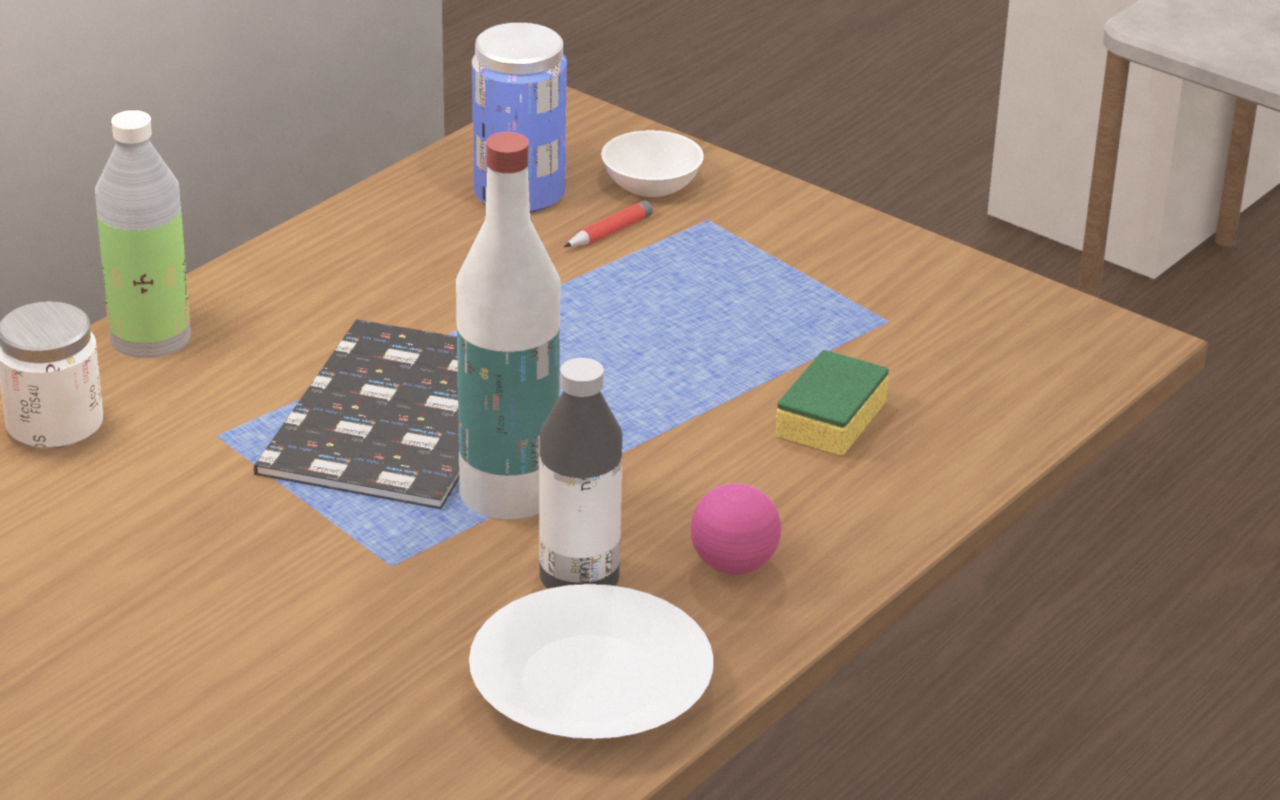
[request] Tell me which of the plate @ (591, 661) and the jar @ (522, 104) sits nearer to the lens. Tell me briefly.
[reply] The plate, I think.
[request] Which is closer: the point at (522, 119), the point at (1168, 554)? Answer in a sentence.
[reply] The point at (522, 119) is in front.
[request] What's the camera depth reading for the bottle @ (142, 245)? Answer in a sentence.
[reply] It's roughly 2.24 meters from the lens.
